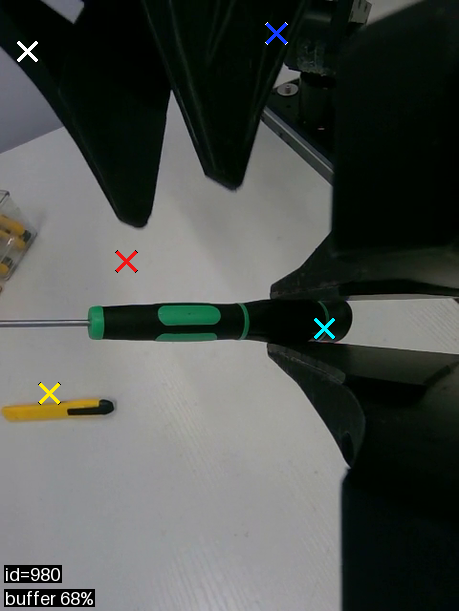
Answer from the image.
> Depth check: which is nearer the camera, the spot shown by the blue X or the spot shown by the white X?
the spot shown by the blue X
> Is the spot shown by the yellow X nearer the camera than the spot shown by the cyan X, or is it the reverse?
the spot shown by the cyan X
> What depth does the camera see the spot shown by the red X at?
40.7 cm
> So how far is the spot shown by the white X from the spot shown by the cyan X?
15.8 cm
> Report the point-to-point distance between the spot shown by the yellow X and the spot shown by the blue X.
32.9 cm
